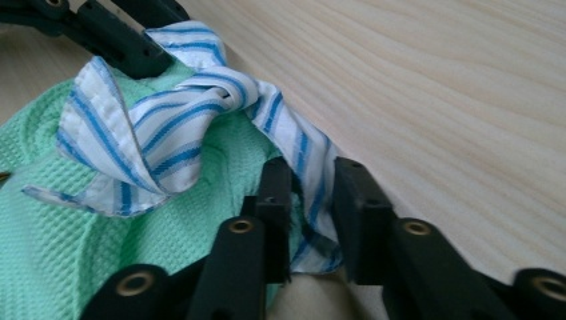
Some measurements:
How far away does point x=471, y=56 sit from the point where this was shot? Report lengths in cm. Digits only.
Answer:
14.1
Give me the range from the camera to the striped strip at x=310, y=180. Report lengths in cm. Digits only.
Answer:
8.9
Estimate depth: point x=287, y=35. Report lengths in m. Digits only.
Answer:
0.163
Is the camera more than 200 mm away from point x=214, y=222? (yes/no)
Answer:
No.
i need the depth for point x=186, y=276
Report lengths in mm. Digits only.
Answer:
61
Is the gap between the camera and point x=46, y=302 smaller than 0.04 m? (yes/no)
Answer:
No.
